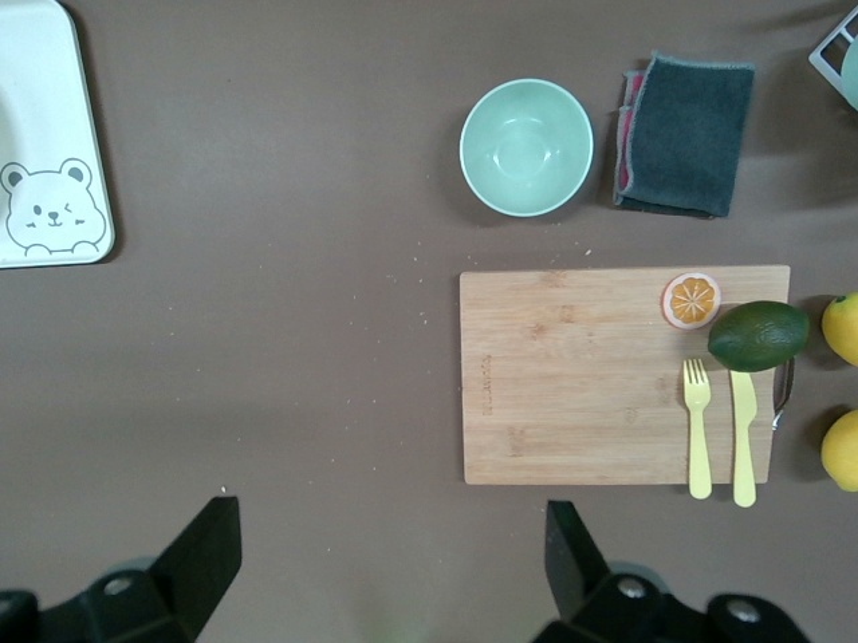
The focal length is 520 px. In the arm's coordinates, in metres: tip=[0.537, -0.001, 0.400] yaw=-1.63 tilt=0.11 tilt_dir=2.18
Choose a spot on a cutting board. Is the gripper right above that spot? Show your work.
Cutting board: at (573, 355)
Going straight down, the gripper lands at: (450, 311)
Error right in the picture: about 0.130 m
Error up in the picture: about -0.044 m
Picture right, in the arm's axes = (cos(yaw), sin(yaw)) = (cos(-1.63), sin(-1.63)) = (-0.059, -0.998)
Picture up, in the arm's axes = (-sin(yaw), cos(yaw)) = (0.998, -0.059)
Move = error right * picture right + error up * picture up = 0.130 * (-0.059, -0.998) + (-0.044) * (0.998, -0.059) = (-0.052, -0.127) m
Target = tip + move = (0.537, -0.001) + (-0.052, -0.127) = (0.485, -0.128) m
Length of the move = sqrt((-0.052)^2 + (-0.127)^2) = 0.137 m
Lined up (within 0.02 m)? 0.137 >= 0.02, so no
